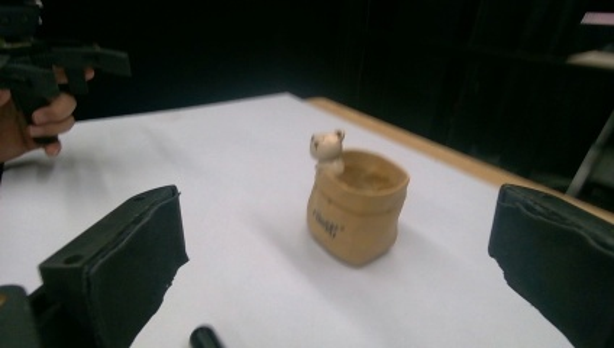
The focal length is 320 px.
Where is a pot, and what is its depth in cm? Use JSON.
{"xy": [355, 210], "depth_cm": 24.2}
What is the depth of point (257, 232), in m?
0.30
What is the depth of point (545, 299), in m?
0.07
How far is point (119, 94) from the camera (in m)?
0.91
